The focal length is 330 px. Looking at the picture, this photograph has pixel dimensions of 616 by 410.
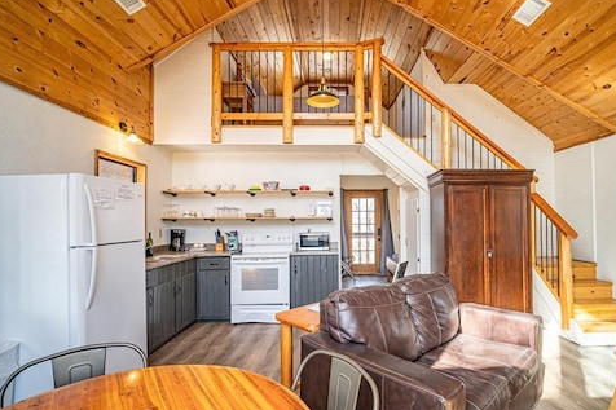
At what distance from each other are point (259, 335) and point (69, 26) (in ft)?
11.5

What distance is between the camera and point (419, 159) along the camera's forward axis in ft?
13.8

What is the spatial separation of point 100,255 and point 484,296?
11.6ft

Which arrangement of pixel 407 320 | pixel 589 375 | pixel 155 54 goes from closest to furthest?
pixel 407 320 < pixel 589 375 < pixel 155 54

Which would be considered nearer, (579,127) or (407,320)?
(407,320)

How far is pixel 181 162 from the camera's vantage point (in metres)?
5.32

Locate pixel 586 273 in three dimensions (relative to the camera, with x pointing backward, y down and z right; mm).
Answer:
(-3846, 890, 3621)

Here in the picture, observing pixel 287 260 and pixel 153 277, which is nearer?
pixel 153 277

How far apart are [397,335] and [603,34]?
3217 mm

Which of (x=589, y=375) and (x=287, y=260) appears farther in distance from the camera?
(x=287, y=260)

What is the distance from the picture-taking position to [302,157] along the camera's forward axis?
17.2 ft

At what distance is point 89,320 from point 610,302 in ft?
16.8

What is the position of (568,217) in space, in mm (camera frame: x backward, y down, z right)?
(-4513, 197, 3925)

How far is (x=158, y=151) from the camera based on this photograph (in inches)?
193

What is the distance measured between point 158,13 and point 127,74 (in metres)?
0.94

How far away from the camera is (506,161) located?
3.85 metres

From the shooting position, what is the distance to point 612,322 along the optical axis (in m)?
3.16

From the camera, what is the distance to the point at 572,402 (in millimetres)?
2170

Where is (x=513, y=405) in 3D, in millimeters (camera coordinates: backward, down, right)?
(-1739, 1167, 1196)

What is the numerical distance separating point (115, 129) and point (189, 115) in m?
1.01

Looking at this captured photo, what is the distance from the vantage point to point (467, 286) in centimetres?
335

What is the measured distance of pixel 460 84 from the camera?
17.3ft

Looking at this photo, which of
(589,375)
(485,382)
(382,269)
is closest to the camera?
(485,382)
